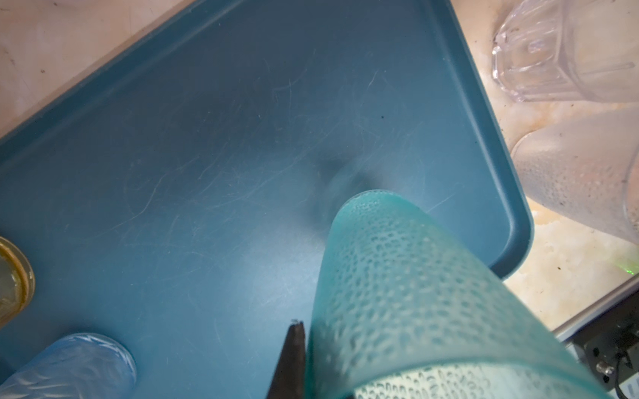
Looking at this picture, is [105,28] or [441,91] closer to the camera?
[105,28]

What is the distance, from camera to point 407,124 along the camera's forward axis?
0.613 ft

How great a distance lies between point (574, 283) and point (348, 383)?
304 mm

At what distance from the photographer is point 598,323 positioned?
0.870ft

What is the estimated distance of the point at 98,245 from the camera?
0.167 metres

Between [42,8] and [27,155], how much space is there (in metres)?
0.081

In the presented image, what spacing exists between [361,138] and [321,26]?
0.073 meters

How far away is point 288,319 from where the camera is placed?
204 millimetres

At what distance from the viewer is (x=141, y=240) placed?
17.1 cm

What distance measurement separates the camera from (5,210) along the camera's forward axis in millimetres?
152

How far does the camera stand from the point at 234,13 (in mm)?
151

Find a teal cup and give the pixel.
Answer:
(412, 303)

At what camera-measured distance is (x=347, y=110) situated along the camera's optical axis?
0.177m

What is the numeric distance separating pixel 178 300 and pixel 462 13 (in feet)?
0.918

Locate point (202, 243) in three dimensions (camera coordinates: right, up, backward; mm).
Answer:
(-84, -29, -179)

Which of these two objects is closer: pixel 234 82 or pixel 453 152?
pixel 234 82

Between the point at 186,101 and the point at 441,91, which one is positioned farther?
the point at 441,91

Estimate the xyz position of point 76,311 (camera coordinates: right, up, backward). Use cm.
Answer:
(-17.2, -7.4, -17.4)
